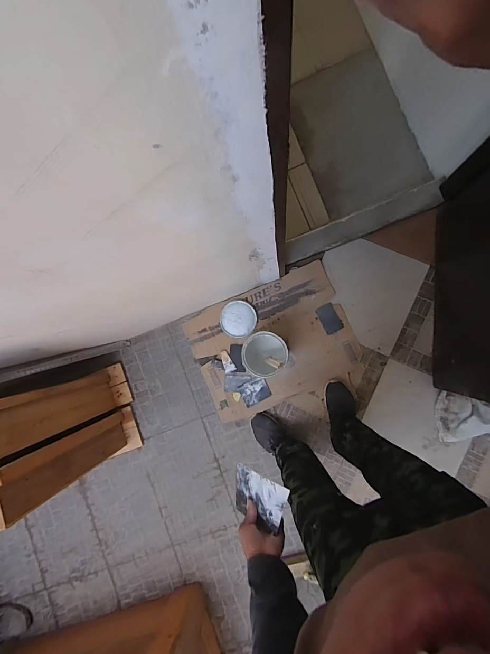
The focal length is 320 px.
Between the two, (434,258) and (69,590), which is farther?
(69,590)

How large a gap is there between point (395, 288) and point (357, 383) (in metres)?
0.437

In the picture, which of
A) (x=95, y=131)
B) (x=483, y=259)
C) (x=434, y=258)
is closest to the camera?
(x=95, y=131)

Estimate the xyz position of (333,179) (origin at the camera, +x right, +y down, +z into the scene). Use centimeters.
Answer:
(43.5, -72.1, 157.7)

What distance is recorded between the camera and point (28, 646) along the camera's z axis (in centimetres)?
157.3

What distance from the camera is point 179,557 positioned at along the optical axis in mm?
1476

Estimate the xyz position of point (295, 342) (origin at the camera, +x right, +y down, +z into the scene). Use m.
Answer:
(0.224, 0.066, 1.418)

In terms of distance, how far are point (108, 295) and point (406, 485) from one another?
973 mm

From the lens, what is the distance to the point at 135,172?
0.397 m

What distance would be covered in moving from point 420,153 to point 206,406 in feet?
4.983

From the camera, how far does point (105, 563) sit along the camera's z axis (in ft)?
4.974

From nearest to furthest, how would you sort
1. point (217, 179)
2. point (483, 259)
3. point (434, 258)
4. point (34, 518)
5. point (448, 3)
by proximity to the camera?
1. point (448, 3)
2. point (217, 179)
3. point (483, 259)
4. point (434, 258)
5. point (34, 518)

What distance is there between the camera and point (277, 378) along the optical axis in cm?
139.6

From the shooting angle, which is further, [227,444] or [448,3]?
[227,444]

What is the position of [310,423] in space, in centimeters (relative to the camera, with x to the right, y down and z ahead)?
(28.0, 41.4, 138.8)

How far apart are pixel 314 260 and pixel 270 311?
287 millimetres

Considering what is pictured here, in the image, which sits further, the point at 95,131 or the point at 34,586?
the point at 34,586

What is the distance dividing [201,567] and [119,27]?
1.805 metres

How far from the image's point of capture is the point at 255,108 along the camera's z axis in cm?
36.2

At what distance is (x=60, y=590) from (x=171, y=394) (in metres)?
1.111

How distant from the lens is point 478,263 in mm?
1088

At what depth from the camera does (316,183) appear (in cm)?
156.6

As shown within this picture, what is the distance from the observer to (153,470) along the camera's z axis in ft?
4.880
